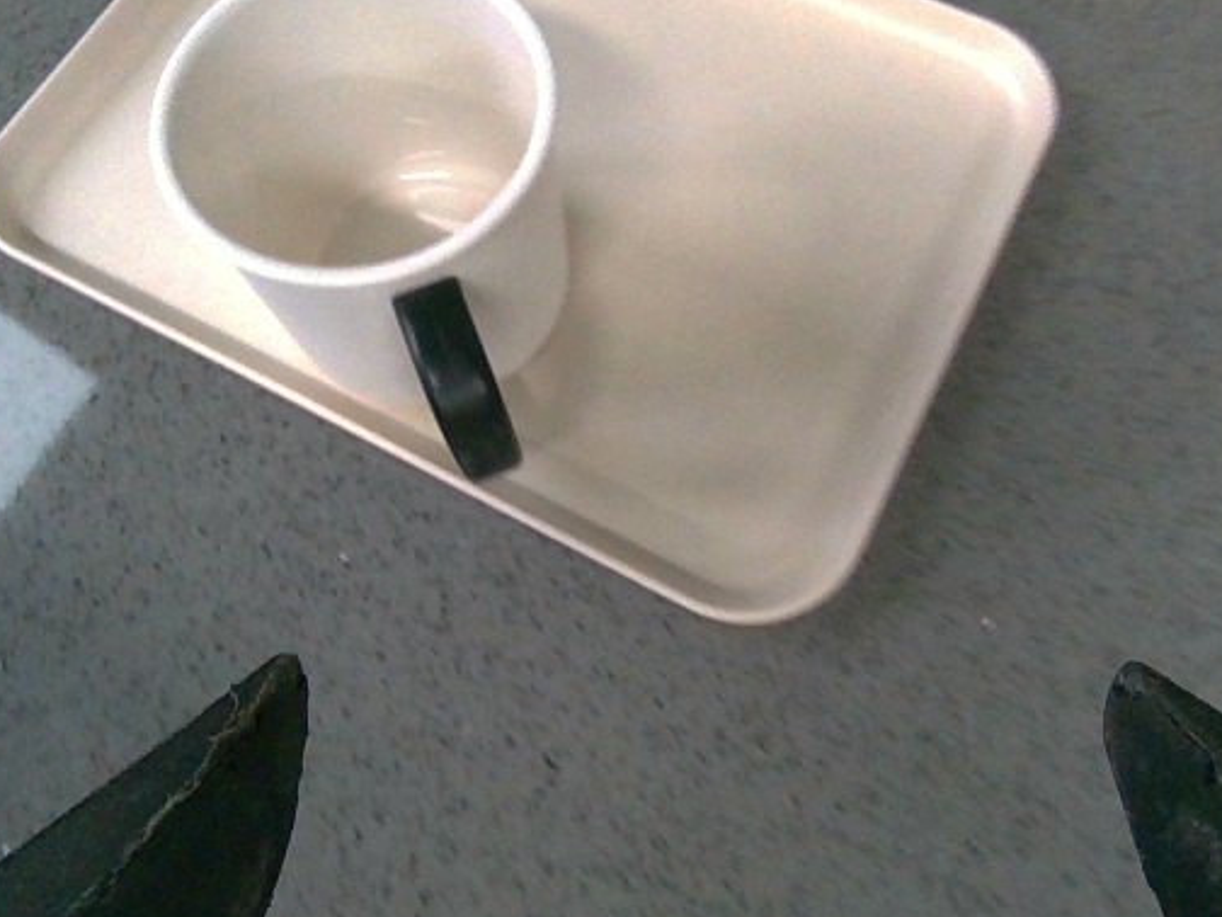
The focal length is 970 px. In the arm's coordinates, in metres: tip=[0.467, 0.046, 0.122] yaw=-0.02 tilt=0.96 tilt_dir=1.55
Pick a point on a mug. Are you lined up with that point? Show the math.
Mug: at (355, 110)
Spot straight below the gripper: (643, 831)
Offset right in the picture ≈ -0.085 m
Offset up in the picture ≈ 0.182 m
Picture right, in the arm's axes = (cos(yaw), sin(yaw)) = (cos(-0.02), sin(-0.02)) = (1.000, -0.020)
Picture up, in the arm's axes = (-sin(yaw), cos(yaw)) = (0.020, 1.000)
Move = offset right * picture right + offset up * picture up = -0.085 * (1.000, -0.020) + 0.182 * (0.020, 1.000) = (-0.081, 0.184) m
New position = tip + move = (0.467, 0.046) + (-0.081, 0.184) = (0.386, 0.230) m
Length of the move = sqrt((-0.081)^2 + 0.184^2) = 0.201 m
Lined up (within 0.02 m)? 0.201 >= 0.02, so no
